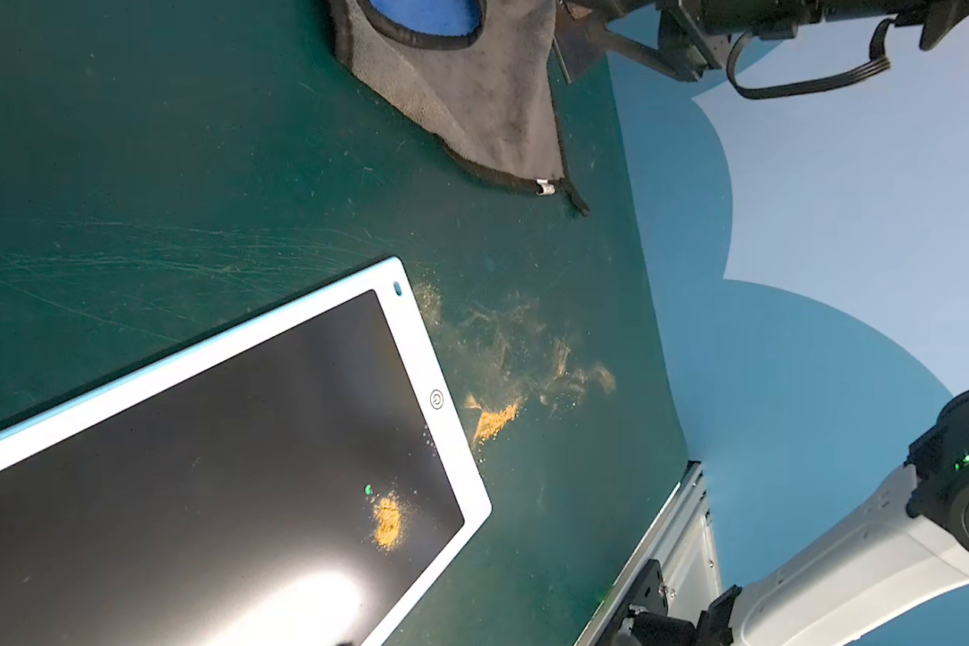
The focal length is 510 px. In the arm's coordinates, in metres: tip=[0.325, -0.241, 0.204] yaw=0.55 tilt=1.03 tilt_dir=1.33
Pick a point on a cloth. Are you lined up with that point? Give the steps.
Cloth: pixel (466, 83)
Spot straight below the gripper: (140, 530)
Offset right in the image ≈ 0.189 m
Offset up in the image ≈ 0.290 m
Image right, in the arm's axes = (cos(yaw), sin(yaw)) = (cos(0.55), sin(0.55)) = (0.853, 0.523)
Image up, in the arm's axes = (-sin(yaw), cos(yaw)) = (-0.523, 0.853)
Move = offset right · image right + offset up · image up = 0.189 · (0.853, 0.523) + 0.290 · (-0.523, 0.853) = (0.010, 0.346) m
Goal = tip + move = (0.325, -0.241) + (0.010, 0.346) = (0.335, 0.105) m
Distance to move = √(0.010² + 0.346²) = 0.346 m
Lined up (within 0.02 m)? 0.346 ≥ 0.02, so no
